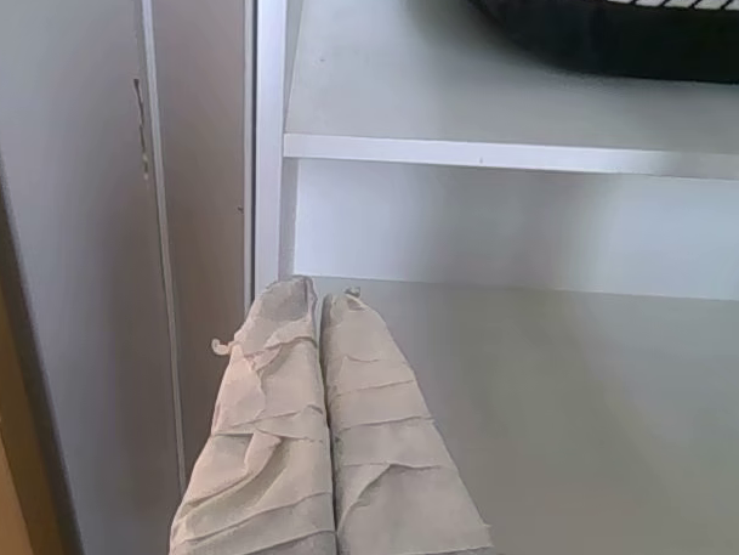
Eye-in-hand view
1. In three-dimensional space, how far apart are the surface at (416, 214) and the surface at (691, 207)?
About 33.7cm
2. The surface at (448, 3) is how far from the camera?
About 77.3cm
3. The surface at (502, 266) — depth?
About 111.9cm
4. For this image, determine the depth of the surface at (228, 18).
About 41.0cm
5. Report the point-to-point distance between the surface at (502, 266) and the surface at (448, 3).
About 43.2cm
6. Based on this photo, what's the distance between the surface at (208, 228) and the surface at (482, 418)?
About 56.3cm
7. The surface at (482, 418) and the surface at (208, 228): which of them is farther from the lens?
The surface at (482, 418)
8. Tell me the distance between the camera and the surface at (691, 207).
About 108.6cm
